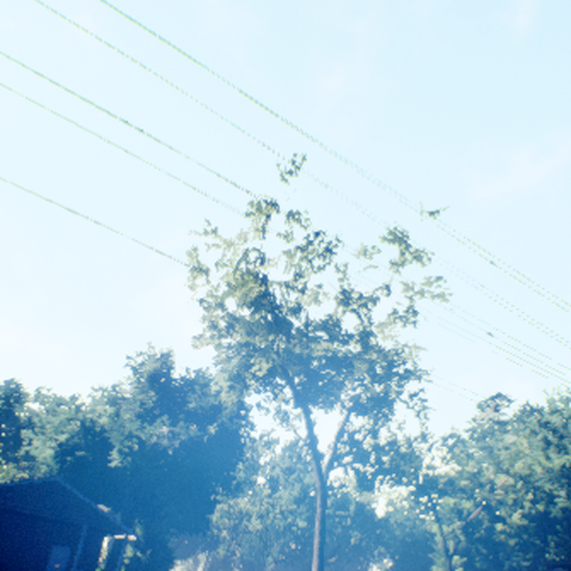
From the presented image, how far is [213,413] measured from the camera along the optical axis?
4873cm

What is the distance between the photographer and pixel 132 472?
155 ft

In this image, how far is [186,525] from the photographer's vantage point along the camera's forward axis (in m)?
44.8

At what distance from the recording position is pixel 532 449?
70.3 meters

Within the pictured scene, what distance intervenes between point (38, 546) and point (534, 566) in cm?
6664

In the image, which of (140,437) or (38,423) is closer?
(140,437)

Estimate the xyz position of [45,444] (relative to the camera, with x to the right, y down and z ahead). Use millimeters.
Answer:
(-22938, 15350, 49128)

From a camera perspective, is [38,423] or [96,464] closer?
[96,464]

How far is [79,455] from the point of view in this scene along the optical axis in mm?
44839

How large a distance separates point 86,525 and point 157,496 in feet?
57.0

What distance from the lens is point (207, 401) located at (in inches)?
1941

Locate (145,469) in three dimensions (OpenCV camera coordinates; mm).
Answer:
(-11701, 15579, 43002)

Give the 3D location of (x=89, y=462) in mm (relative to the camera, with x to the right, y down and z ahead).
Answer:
(-18600, 17020, 48686)

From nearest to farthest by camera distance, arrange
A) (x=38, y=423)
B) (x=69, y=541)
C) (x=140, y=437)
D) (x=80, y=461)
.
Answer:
(x=69, y=541)
(x=140, y=437)
(x=80, y=461)
(x=38, y=423)

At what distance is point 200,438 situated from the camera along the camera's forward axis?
1794 inches

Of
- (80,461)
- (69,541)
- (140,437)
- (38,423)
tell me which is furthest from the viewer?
(38,423)

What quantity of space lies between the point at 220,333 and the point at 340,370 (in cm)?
1002

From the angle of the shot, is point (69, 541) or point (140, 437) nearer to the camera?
point (69, 541)

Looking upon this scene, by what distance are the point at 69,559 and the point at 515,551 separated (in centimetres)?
6274

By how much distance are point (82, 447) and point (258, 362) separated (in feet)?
91.3

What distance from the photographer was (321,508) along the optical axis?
2774 cm

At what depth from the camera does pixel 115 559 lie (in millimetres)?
47285

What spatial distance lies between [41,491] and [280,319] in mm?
16634
